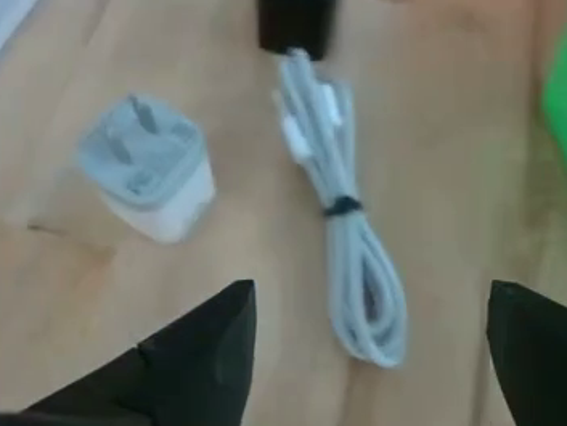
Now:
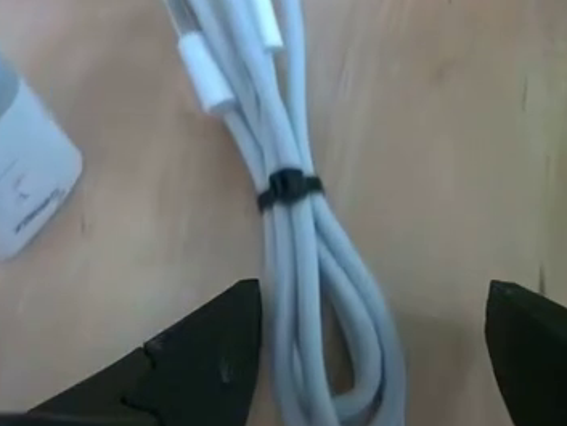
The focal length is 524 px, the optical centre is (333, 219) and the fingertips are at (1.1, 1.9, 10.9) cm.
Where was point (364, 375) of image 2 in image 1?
[384, 313]
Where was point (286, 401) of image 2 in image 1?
[340, 328]
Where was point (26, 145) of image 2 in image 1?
[197, 176]
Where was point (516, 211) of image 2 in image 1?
[477, 226]
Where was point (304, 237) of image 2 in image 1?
[350, 233]
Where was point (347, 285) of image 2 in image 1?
[375, 262]
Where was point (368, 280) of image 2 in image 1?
[387, 262]
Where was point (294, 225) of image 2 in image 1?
[346, 229]
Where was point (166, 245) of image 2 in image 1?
[264, 236]
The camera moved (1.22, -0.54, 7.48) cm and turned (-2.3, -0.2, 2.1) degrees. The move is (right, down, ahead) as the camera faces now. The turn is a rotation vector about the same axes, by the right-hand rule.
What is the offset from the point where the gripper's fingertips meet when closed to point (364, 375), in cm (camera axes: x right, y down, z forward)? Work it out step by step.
Same point in image 1: (384, 313)
Lens distortion: small
Corrected for the turn = (384, 313) rotated by (2.3, 0.2, -2.1) degrees = (389, 290)
Shift in y = 290 - 375 = -85 px
Pixels from centre = 290 - 219 = 71 px
Depth = (focal length × move down - pixels from centre × move ahead) / shift = (524 × (-0.54) - 71 × 7.48) / (-85) = (-282.96 - 531.08) / (-85) = -814.04 / (-85) = 9.6 cm
Right of the camera = (x - centre x) × depth / focal length = (364 - 333) × 9.6 / 524 = 0.6 cm
Down from the camera = (y - centre y) × depth / focal length = (375 - 219) × 9.6 / 524 = 2.9 cm
From the fingertips = (right, down, depth) - fingertips = (0.6, 2.9, 9.6) - (1.1, 1.9, 10.9) = (-0.5, 1.0, -1.3) cm
If I closed now, would that point be between the fingertips? yes
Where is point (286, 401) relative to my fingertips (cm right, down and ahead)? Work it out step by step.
Same point in image 1: (340, 328)
Lens distortion: small
Corrected for the turn = (340, 328) rotated by (2.3, 0.2, -2.1) degrees = (345, 306)
Shift in y = 306 - 401 = -95 px
Pixels from centre = 306 - 219 = 87 px
Depth = (focal length × move down - pixels from centre × move ahead) / shift = (524 × (-0.54) - 87 × 7.48) / (-95) = (-282.96 - 650.76) / (-95) = -933.72 / (-95) = 9.8 cm
Right of the camera = (x - centre x) × depth / focal length = (286 - 333) × 9.8 / 524 = -0.9 cm
Down from the camera = (y - centre y) × depth / focal length = (401 - 219) × 9.8 / 524 = 3.4 cm
From the fingertips = (right, down, depth) - fingertips = (-0.9, 3.4, 9.8) - (1.1, 1.9, 10.9) = (-2.0, 1.5, -1.1) cm
If I closed now, would that point be between the fingertips? maybe
